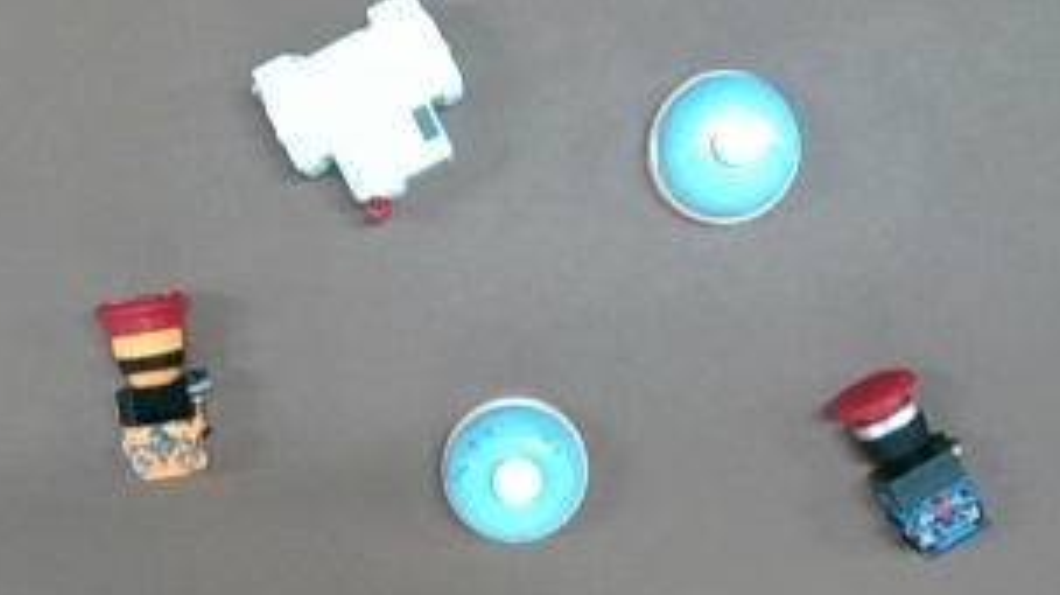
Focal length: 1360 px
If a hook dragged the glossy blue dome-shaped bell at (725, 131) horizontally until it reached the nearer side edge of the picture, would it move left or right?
Right

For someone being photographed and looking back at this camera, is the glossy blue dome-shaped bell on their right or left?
Left

